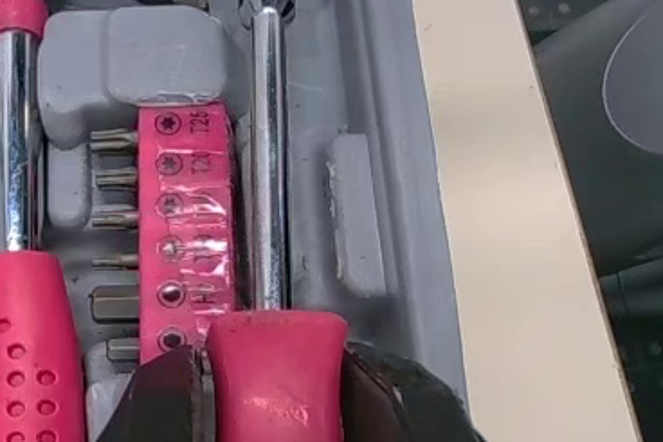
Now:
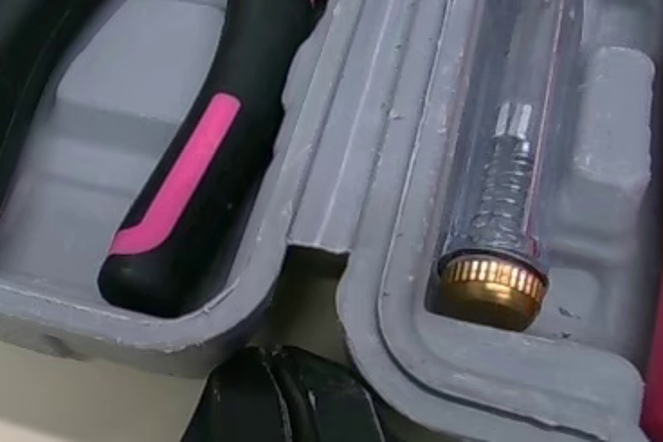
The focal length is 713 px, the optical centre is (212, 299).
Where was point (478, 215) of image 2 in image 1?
out of view
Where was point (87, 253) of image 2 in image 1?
out of view
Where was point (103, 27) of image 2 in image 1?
out of view
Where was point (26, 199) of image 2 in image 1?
out of view
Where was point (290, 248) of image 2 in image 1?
out of view
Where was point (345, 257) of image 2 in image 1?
out of view
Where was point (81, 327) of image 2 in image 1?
out of view
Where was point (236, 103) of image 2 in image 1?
out of view
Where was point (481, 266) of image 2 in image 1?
out of view
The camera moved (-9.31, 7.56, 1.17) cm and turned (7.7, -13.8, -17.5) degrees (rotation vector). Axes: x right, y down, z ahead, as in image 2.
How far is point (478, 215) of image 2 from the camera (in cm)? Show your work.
Match in image 1: out of view, so can't triangulate
Estimated depth ~ 9.3 cm
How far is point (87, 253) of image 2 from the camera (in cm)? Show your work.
Match in image 1: out of view, so can't triangulate
Estimated depth ~ 10.5 cm
